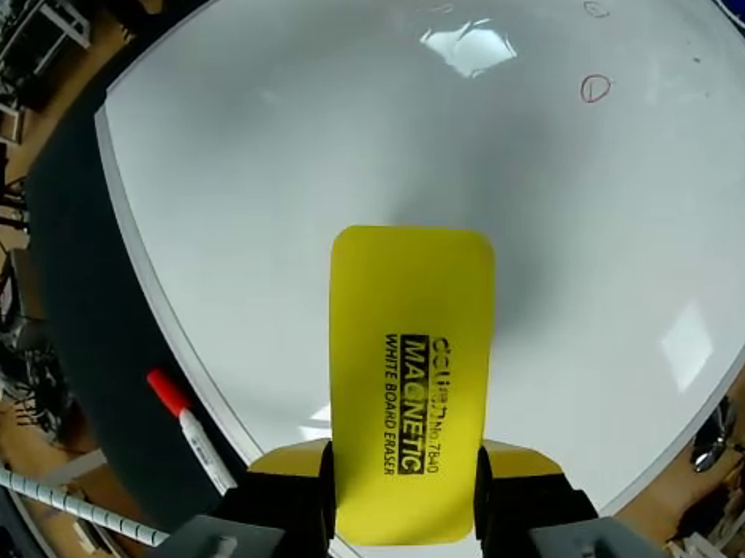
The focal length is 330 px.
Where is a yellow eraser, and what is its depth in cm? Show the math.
Position in the image: (413, 288)
Edges: (331, 385), (486, 385)
Size in pixels = 486 - 331 = 155 px
Actual size ≈ 4.3 cm
Depth = focal length × actual size / size in pixels = 330 × 4.3 / 155 = 9.2 cm
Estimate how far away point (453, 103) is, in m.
0.185
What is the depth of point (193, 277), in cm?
18.5
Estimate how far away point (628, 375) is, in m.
0.182
